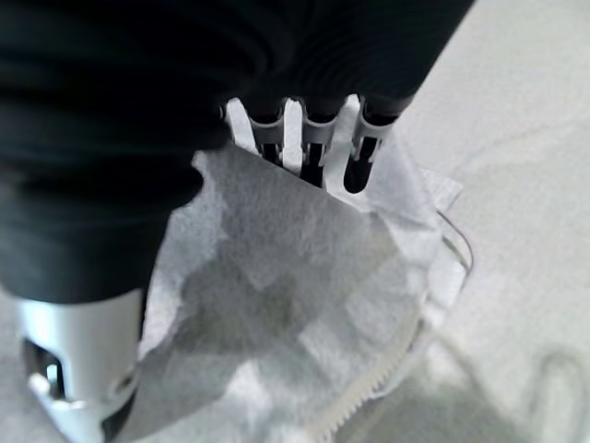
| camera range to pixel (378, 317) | 14.9 cm |
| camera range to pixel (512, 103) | 31.4 cm |
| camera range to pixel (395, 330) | 14.8 cm |
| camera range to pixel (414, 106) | 31.5 cm |
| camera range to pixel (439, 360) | 20.1 cm |
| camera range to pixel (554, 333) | 20.9 cm |
